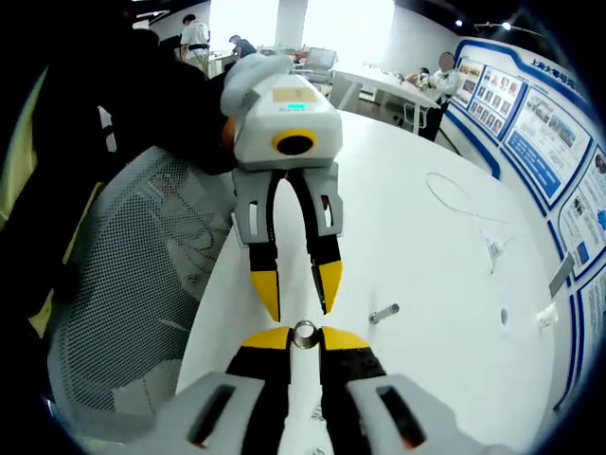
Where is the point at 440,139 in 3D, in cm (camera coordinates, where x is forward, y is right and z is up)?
(255.2, 228.8, 160.7)

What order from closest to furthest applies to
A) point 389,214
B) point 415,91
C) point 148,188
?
point 148,188, point 389,214, point 415,91

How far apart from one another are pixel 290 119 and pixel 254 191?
0.07 metres

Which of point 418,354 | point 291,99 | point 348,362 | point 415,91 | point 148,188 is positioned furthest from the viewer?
point 415,91

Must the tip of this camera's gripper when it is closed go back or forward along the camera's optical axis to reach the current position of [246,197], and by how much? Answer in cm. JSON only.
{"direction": "forward", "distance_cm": 2.6}

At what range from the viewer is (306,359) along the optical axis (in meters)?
0.21

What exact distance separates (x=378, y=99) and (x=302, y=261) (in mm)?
3508

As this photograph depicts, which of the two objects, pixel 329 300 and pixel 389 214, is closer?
pixel 329 300

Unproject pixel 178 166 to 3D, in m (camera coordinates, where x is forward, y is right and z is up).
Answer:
(0.228, -0.181, 0.096)

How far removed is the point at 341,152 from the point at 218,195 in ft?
1.03

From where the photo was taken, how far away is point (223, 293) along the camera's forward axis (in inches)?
9.55

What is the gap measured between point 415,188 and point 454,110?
3.71 m

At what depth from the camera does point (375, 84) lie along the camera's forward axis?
1.45 m

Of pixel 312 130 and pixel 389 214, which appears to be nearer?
pixel 312 130

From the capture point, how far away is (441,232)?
356mm

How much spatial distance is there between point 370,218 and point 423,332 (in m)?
0.22

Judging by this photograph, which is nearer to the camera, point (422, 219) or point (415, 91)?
point (422, 219)

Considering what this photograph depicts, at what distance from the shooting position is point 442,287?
0.28m

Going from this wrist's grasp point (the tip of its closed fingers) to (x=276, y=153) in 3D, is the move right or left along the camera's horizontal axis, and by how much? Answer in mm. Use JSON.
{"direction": "left", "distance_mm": 23}

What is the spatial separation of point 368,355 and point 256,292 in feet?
0.66

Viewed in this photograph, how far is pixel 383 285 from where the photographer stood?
277 mm

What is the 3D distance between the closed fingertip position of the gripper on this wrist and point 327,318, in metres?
0.13

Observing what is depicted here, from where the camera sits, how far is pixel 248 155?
0.401ft

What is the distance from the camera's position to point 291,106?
94mm

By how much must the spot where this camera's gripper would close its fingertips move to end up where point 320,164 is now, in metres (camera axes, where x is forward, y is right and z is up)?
(0.029, 0.007, 0.118)

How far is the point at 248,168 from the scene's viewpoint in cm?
14.3

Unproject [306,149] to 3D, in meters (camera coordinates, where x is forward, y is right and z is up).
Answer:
(0.121, 0.000, 0.055)
